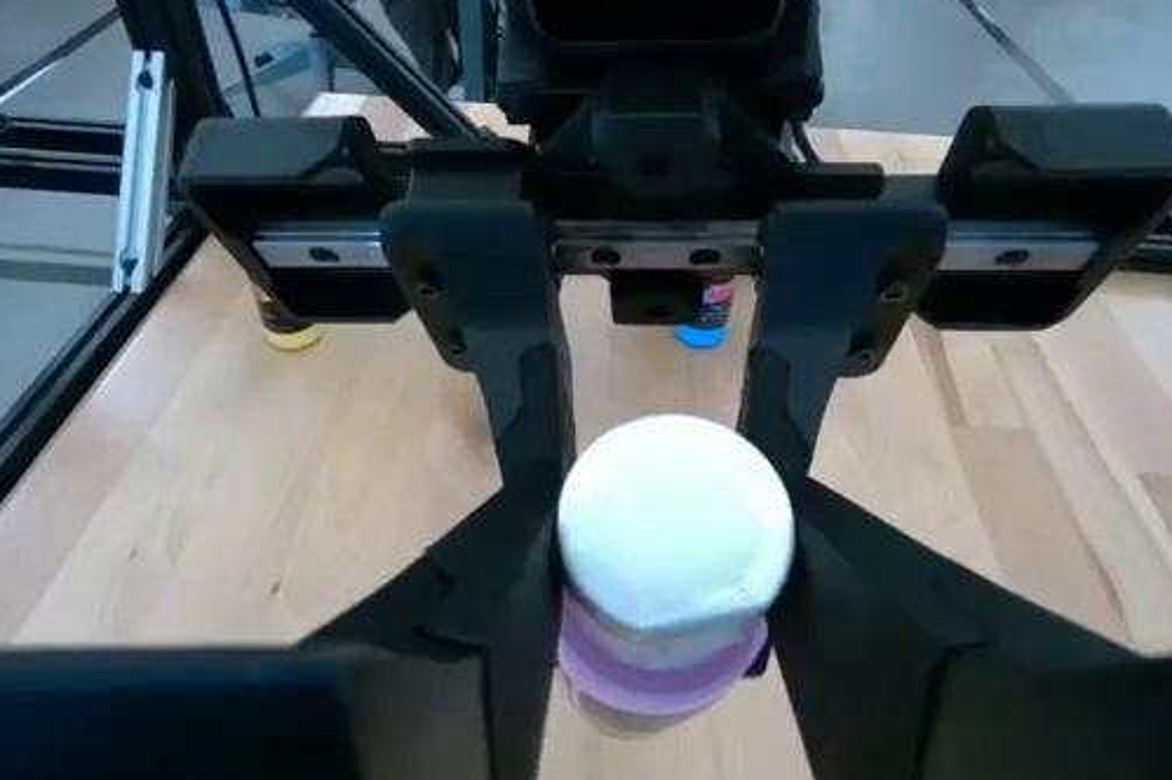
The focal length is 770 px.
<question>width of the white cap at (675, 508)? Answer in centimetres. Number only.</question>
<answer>2.7</answer>
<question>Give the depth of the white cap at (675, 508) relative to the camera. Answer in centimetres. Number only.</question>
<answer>8.6</answer>
